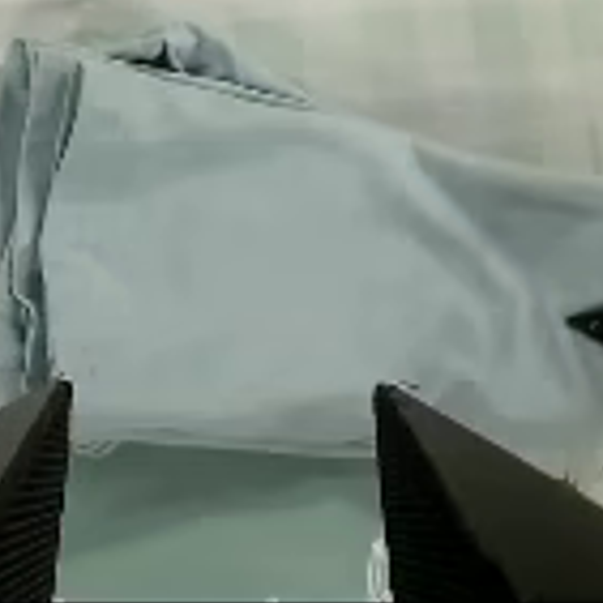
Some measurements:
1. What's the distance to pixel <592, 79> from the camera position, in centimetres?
Depth: 61.4 centimetres.
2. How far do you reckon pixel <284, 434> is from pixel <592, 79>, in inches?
About 11.6 inches.
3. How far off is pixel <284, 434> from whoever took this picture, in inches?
19.0 inches.
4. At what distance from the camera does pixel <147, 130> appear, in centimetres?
It's 44.4 centimetres away.
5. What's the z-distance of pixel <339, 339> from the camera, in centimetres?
The depth is 50.3 centimetres.
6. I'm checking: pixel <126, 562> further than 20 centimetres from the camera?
yes
